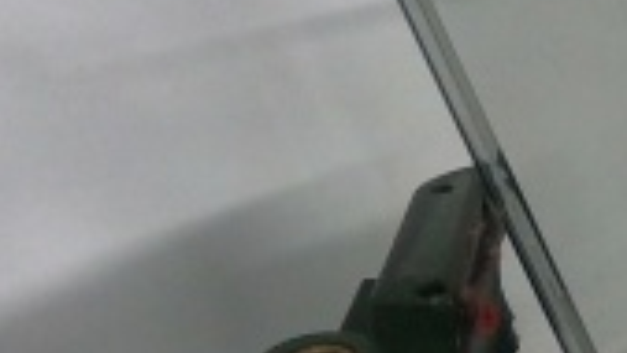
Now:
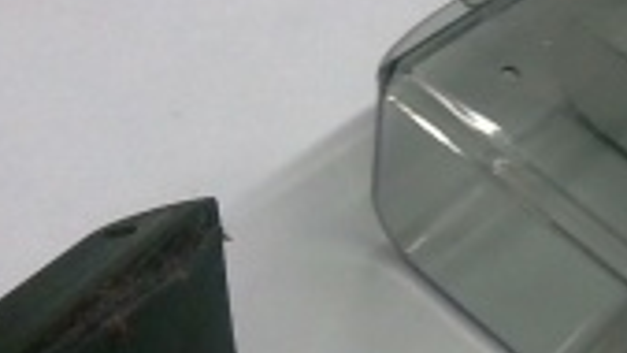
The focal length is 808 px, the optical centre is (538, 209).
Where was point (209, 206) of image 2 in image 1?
on the gripper
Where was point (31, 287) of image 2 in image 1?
on the gripper
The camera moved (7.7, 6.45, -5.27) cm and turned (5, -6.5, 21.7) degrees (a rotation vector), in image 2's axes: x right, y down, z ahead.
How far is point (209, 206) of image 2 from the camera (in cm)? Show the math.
Match in image 1: it moves with the camera, so can't triangulate
Depth by eye: about 8.6 cm
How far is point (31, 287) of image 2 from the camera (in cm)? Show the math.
Match in image 1: it moves with the camera, so can't triangulate
Depth by eye: about 6.8 cm
